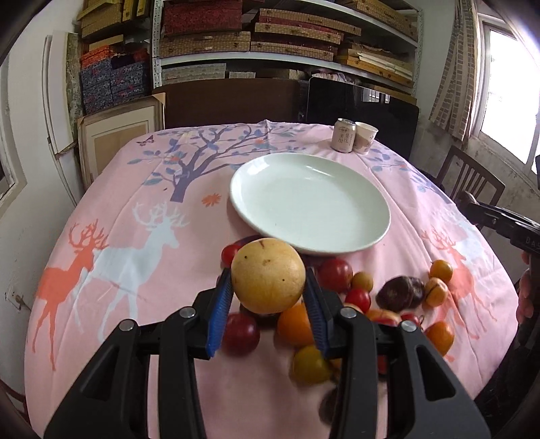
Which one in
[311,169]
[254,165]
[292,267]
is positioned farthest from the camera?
[311,169]

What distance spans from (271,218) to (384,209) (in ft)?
0.608

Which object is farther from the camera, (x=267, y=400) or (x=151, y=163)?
(x=151, y=163)

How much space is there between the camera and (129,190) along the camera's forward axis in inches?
13.11

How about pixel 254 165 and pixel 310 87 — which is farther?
pixel 310 87

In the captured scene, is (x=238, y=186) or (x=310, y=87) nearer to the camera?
(x=238, y=186)

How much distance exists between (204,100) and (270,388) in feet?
4.270

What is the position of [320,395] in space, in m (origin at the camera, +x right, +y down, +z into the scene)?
(0.047, 0.154, 0.132)

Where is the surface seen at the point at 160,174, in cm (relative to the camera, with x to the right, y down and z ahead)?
(-22.3, -10.1, 38.7)

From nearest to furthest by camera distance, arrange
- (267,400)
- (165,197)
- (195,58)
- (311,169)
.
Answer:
(267,400)
(165,197)
(311,169)
(195,58)

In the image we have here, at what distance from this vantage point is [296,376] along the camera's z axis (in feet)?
0.451

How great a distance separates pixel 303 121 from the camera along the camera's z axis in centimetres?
120.3

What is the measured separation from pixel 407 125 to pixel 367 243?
1584mm

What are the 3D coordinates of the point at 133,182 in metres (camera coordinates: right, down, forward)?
(-0.270, -0.081, 0.354)

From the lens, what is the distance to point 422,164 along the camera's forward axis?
52.22 inches

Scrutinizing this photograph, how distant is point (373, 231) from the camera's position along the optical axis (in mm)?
275

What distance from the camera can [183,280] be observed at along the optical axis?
21.7 centimetres

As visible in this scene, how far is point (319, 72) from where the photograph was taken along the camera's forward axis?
3.624 feet

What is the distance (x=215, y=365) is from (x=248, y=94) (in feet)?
4.205

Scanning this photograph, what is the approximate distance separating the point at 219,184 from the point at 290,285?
0.298 m

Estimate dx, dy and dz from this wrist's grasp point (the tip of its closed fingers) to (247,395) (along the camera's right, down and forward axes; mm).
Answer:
(-17, 114, 2)

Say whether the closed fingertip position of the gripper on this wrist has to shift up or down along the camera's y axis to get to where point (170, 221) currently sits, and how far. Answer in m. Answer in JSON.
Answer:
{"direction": "up", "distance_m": 0.037}

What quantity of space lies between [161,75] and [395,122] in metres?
1.632

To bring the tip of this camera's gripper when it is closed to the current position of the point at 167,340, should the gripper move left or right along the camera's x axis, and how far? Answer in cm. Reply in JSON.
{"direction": "left", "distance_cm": 3.4}

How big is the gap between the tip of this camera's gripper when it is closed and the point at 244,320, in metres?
0.058

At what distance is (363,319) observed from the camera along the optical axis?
0.068 m

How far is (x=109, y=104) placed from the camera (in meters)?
0.917
